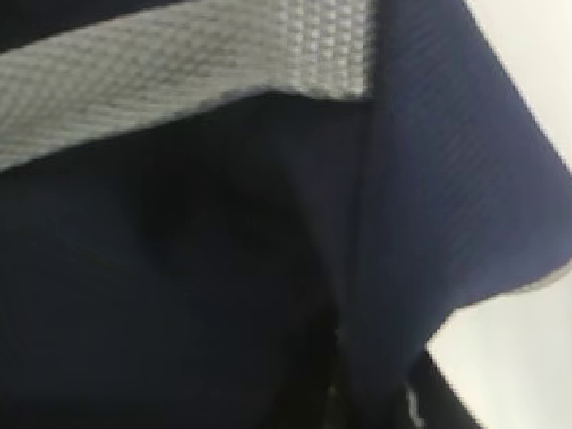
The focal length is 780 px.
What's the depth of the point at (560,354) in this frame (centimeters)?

About 55.1 cm.

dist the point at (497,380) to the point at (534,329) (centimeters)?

About 5.1 cm.

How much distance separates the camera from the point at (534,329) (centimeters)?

About 53.2 cm.

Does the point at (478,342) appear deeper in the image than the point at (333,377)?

Yes.

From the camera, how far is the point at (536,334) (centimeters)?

About 53.3 cm.

